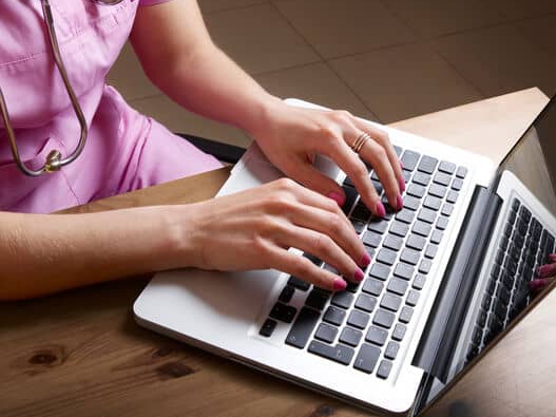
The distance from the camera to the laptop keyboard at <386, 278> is 1.16 metres.
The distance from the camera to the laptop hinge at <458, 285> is 1.17 metres.
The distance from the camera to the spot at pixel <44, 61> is 1.18 metres.
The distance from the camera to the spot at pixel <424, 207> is 1.25 metres.
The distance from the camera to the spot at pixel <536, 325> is 1.19 metres.
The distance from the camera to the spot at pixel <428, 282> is 1.16 metres.
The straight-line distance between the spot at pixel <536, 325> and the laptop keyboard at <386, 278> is 0.17 metres.
